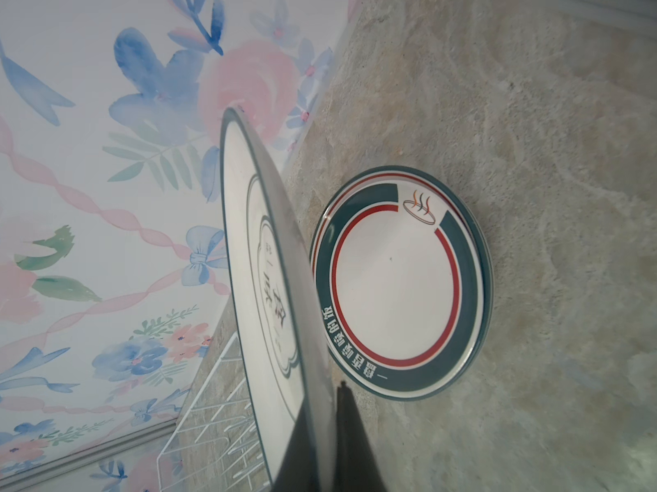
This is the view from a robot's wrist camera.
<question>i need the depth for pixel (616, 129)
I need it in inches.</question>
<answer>6.7 inches.</answer>
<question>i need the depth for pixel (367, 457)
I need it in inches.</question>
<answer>2.5 inches.</answer>
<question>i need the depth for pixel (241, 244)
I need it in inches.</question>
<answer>7.0 inches.</answer>
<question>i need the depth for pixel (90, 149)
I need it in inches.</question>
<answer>12.7 inches.</answer>
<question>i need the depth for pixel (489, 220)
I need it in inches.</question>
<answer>8.7 inches.</answer>
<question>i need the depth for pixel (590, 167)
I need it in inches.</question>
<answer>7.0 inches.</answer>
